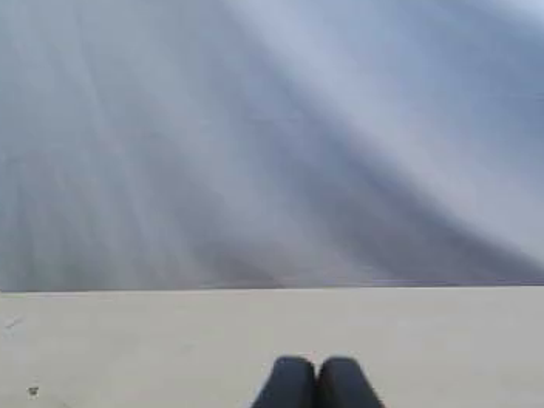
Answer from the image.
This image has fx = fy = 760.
Let me know the depth of the spot at pixel column 538, row 265.
113 cm.
Let me know the depth of the spot at pixel column 507, row 251.
114 cm.
Let me know the depth of the spot at pixel column 252, row 133.
117 cm.
Let me know the depth of the spot at pixel column 377, row 113.
111 cm.
Let me know the depth of the spot at pixel column 288, row 380.
11 cm.
